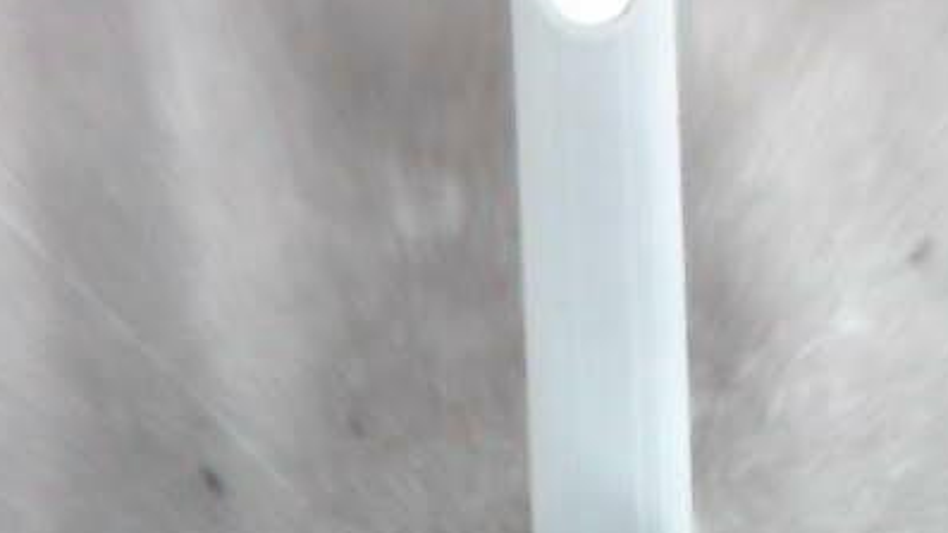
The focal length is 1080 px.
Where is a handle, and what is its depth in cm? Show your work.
Pixel: (605, 352)
Opposite edges: (527, 399), (689, 393)
Span in pixels = √((689 - 527)² + (399 - 393)²) = 162 px
True span ≈ 1.8 cm
Distance from the camera = focal length × true span / span in pixels = 1080 × 1.8 / 162 = 12.0 cm
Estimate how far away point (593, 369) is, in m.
0.117
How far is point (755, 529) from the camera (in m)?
0.211
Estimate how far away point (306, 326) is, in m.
0.211
